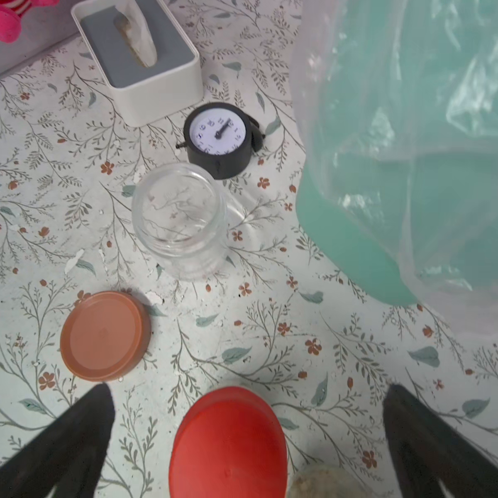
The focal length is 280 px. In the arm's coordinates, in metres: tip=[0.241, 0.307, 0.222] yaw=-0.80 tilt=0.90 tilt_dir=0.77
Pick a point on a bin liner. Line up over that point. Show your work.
Bin liner: at (479, 130)
Where the gripper would land: (249, 394)
Offset right in the image ≈ 0.089 m
Offset up in the image ≈ 0.092 m
Image right, in the arm's axes = (cos(yaw), sin(yaw)) = (cos(-0.80), sin(-0.80)) = (0.697, -0.717)
Image up, in the arm's axes = (-sin(yaw), cos(yaw)) = (0.717, 0.697)
Move = offset right * image right + offset up * image up = 0.089 * (0.697, -0.717) + 0.092 * (0.717, 0.697) = (0.128, 0.000) m
Goal = tip + move = (0.241, 0.307) + (0.128, 0.000) = (0.369, 0.307) m
Length of the move = sqrt(0.128^2 + 0.000^2) = 0.128 m
Lined up before moving (within 0.02 m)? 0.128 >= 0.02, so no
